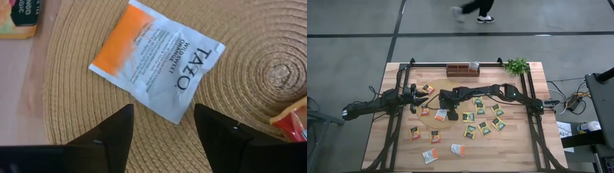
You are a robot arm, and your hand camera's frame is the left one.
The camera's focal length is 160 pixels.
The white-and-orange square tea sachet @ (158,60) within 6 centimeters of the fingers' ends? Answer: Yes.
